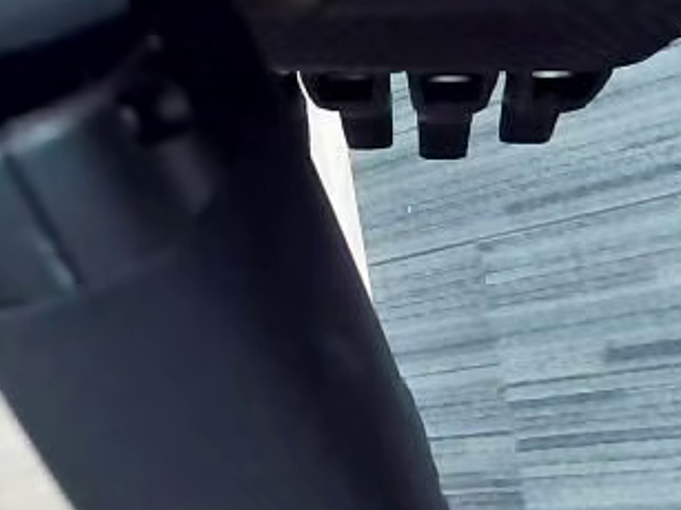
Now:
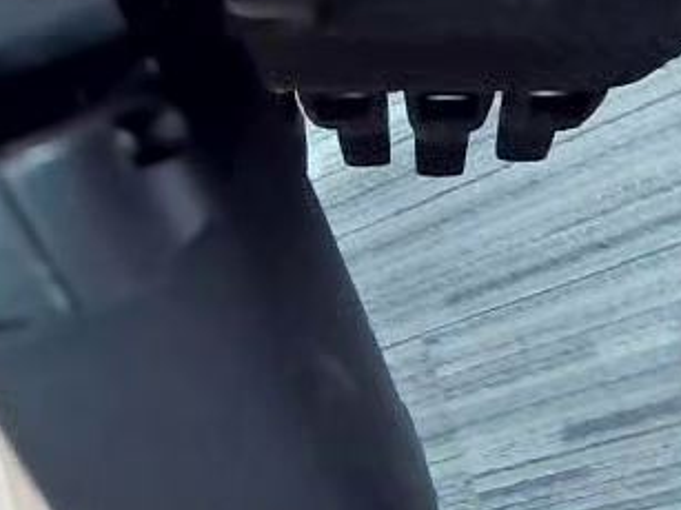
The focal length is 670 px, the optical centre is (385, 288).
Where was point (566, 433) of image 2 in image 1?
[607, 355]
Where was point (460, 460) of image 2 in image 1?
[496, 368]
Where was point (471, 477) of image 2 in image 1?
[504, 386]
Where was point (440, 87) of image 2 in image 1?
on the gripper
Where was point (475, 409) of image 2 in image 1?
[519, 318]
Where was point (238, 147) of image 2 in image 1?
on the gripper
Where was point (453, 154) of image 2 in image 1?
on the gripper
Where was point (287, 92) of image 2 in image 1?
on the gripper
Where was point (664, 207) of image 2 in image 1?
out of view
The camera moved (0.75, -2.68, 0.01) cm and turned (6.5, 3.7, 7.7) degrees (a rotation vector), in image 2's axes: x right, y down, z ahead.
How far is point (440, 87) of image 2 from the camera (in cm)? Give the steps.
Match in image 1: it moves with the camera, so can't triangulate
Estimated depth ~ 6.7 cm
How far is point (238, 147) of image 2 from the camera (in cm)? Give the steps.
Match in image 1: it moves with the camera, so can't triangulate
Estimated depth ~ 5.3 cm
